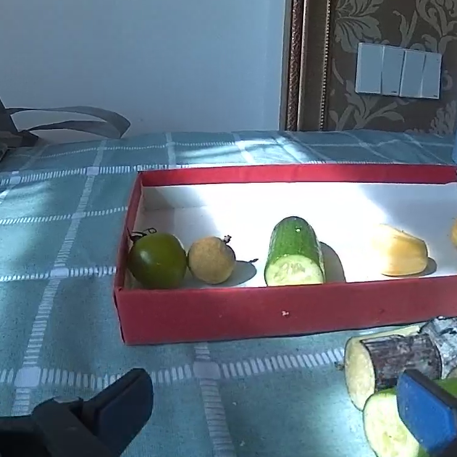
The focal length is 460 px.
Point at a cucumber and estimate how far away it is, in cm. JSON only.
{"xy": [294, 260], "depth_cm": 25.2}
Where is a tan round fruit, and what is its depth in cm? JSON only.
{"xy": [212, 260], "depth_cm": 26.7}
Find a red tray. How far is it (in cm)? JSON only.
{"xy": [351, 304], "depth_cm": 23.8}
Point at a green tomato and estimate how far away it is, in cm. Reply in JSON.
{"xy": [157, 260], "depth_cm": 25.7}
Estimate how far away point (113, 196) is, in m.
0.412
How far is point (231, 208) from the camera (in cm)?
38.0
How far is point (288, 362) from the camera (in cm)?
22.7
